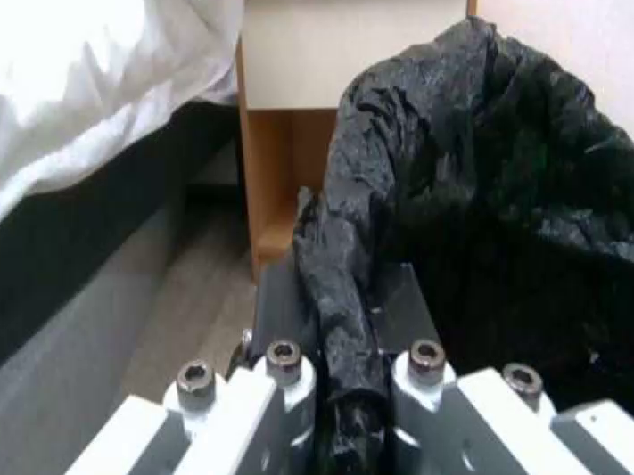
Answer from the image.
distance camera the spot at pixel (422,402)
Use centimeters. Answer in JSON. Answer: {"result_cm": 9.4}
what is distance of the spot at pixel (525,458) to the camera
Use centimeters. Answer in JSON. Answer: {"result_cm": 7.1}
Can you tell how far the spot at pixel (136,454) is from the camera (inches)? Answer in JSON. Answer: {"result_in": 2.9}
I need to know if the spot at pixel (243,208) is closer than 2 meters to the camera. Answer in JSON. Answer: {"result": true}
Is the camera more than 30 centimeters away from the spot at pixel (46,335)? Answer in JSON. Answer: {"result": true}
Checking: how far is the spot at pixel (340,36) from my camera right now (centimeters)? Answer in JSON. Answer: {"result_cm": 70.1}
